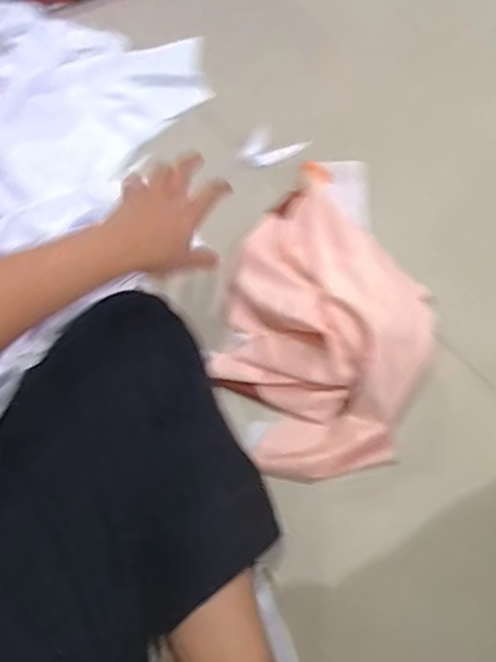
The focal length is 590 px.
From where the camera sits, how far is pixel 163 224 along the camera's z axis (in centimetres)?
50.6

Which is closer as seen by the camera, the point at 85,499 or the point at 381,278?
the point at 85,499

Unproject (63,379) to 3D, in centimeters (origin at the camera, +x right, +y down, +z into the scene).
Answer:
(-15.8, 4.3, 54.1)

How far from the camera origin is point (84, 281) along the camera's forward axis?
464 mm

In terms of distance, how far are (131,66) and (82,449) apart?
585mm

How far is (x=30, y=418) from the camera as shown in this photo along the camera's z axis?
53.1 centimetres

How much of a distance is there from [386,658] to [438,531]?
121mm

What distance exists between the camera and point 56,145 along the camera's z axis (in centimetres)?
80.4

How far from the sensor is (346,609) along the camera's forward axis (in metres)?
0.536

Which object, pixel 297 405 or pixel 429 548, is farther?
pixel 297 405

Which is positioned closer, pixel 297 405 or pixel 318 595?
pixel 318 595

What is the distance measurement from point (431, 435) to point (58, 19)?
0.826 meters

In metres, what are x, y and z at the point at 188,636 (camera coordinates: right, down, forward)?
(-0.045, 0.243, 0.478)

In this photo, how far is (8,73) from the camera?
829mm

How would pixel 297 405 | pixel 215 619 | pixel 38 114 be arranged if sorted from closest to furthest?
pixel 215 619, pixel 297 405, pixel 38 114

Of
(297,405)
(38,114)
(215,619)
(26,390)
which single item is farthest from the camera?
(38,114)

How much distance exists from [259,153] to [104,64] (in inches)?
10.78

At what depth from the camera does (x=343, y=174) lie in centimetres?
73.6

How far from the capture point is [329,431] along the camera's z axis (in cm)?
60.5

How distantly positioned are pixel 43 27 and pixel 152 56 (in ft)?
0.604

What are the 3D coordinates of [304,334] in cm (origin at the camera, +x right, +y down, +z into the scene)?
(5.9, 0.3, 60.8)

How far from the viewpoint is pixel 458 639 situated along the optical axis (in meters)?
0.491

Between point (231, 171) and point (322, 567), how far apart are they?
19.24 inches
